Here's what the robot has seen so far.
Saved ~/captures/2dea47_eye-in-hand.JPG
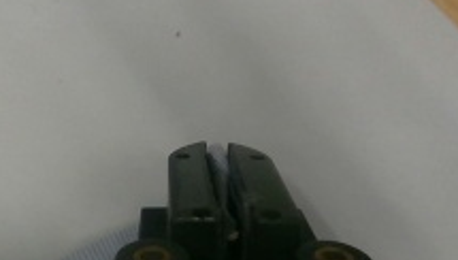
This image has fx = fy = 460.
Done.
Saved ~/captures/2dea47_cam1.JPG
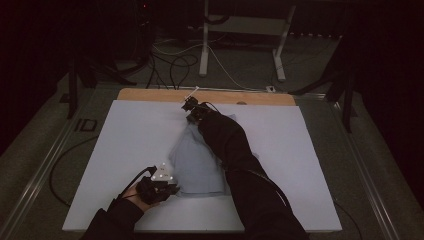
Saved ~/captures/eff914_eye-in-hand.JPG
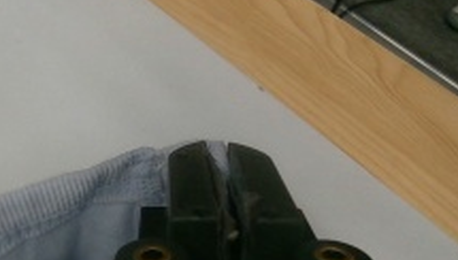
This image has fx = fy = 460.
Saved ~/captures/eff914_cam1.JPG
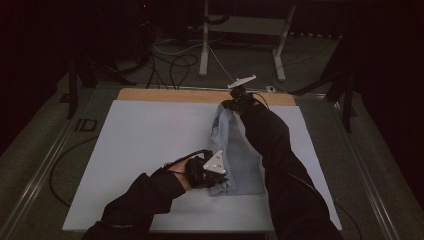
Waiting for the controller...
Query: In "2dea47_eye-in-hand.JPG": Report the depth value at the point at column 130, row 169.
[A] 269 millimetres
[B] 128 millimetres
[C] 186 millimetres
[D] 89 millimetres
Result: [B]
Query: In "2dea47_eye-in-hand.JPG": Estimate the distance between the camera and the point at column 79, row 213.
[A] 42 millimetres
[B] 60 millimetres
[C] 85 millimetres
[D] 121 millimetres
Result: [D]
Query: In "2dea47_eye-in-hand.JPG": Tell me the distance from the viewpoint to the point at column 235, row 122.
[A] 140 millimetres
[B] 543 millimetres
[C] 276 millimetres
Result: [A]
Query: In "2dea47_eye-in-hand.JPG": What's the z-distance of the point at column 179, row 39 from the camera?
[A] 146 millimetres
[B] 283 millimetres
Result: [A]
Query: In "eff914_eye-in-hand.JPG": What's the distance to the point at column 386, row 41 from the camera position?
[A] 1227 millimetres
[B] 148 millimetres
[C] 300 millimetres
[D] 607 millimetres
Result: [A]
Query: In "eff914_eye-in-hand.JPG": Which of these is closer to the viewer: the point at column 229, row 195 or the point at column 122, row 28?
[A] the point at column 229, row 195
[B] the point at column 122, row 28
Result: [A]
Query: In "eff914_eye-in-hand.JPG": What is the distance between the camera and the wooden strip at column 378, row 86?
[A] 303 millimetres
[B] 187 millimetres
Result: [A]
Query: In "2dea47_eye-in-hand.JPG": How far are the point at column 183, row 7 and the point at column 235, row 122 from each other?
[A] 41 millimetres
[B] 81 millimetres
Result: [A]
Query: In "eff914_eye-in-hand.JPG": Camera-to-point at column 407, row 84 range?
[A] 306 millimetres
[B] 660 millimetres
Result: [A]
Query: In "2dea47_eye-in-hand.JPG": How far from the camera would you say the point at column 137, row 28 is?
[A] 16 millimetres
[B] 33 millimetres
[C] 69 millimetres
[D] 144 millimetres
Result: [D]
